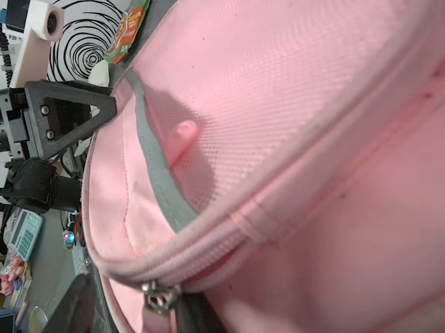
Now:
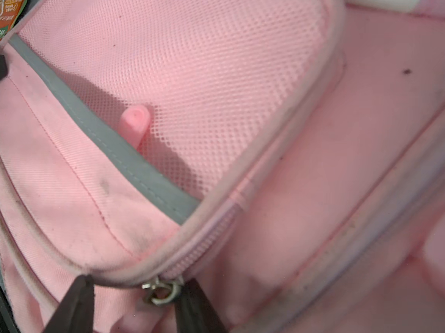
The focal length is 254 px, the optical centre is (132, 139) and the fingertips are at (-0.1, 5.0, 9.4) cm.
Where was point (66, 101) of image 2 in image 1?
[139, 118]
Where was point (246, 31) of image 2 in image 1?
[305, 39]
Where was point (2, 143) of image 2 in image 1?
[96, 149]
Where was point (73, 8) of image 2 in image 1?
[170, 36]
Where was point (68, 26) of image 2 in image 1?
[165, 53]
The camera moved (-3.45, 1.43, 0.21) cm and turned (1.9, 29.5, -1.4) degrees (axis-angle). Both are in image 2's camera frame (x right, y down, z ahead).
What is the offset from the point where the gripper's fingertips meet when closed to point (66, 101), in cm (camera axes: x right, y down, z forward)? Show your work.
In image 1: (139, 118)
Lens distortion: small
Without the rotation = (139, 118) rotated by (-1.9, -29.5, 1.4) degrees = (-2, 123)
Parallax in x = -2 − 66 = -68 px
Pixels from centre = -2 − 132 = -134 px
Depth = (focal length × move right − pixels from centre × move ahead) ÷ parallax = (254 × (-3.45) − (-134) × 0.21) ÷ (-68) = (-876.3 − (-28.14)) ÷ (-68) = -848.16 ÷ (-68) = 12.5 cm
Right of the camera = (x − centre x) × depth ÷ focal length = (66 − 132) × 12.5 ÷ 254 = -3.2 cm
Down from the camera = (y − centre y) × depth ÷ focal length = (101 − 139) × 12.5 ÷ 254 = -1.9 cm
Offset = (right, down, depth) − fingertips = (-3.2, -1.9, 12.5) − (-0.1, 5.0, 9.4) = (-3.1, -6.9, 3.1) cm
Would the fingertips close on that exact spot? no
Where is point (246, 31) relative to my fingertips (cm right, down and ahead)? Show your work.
In image 1: (305, 39)
Lens distortion: small
Without the rotation = (305, 39) rotated by (-1.9, -29.5, 1.4) degrees = (154, 67)
Parallax in x = 154 − 246 = -92 px
Pixels from centre = 154 − 132 = 22 px
Depth = (focal length × move right − pixels from centre × move ahead) ÷ parallax = (254 × (-3.45) − 22 × 0.21) ÷ (-92) = (-876.3 − 4.62) ÷ (-92) = -880.92 ÷ (-92) = 9.6 cm
Right of the camera ≈ 4.3 cm
Down from the camera ≈ -3.8 cm
Offset = (right, down, depth) − fingertips = (4.3, -3.8, 9.6) − (-0.1, 5.0, 9.4) = (4.4, -8.8, 0.2) cm
Would the fingertips close on that exact spot? no
